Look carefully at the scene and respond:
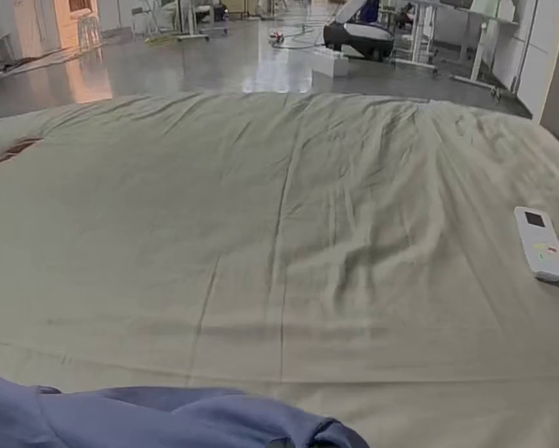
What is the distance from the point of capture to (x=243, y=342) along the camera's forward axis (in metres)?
0.305

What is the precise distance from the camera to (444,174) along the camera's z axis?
54.1cm

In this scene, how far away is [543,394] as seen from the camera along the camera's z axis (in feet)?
0.793

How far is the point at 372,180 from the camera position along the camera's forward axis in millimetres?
521

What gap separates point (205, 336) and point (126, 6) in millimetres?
7432

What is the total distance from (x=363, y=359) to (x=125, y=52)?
5658mm

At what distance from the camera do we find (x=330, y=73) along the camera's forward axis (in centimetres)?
291.8

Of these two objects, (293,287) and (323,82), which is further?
(323,82)

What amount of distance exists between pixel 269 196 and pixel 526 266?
0.338 metres

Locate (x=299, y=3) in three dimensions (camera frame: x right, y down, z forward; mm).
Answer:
(307, -4191, 6250)

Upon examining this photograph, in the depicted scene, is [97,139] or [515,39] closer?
[97,139]

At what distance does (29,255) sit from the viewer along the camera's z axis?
0.408 meters

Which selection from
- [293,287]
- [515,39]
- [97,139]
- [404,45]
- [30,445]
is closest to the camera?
[30,445]

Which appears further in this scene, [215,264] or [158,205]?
[158,205]

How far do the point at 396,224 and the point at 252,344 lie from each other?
0.778 ft

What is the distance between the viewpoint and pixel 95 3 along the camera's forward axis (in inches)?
228.18

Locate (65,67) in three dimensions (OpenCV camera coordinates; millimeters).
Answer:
(-3164, -2443, 4672)

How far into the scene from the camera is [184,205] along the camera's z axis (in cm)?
48.0

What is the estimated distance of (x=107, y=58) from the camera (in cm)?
461.3

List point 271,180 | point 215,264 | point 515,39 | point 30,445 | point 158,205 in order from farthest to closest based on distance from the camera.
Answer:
point 515,39, point 271,180, point 158,205, point 215,264, point 30,445

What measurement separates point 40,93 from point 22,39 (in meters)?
3.557

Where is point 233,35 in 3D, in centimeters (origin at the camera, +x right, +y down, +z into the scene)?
(-69.2, -277.9, 499.6)

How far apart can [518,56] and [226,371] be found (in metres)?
3.673
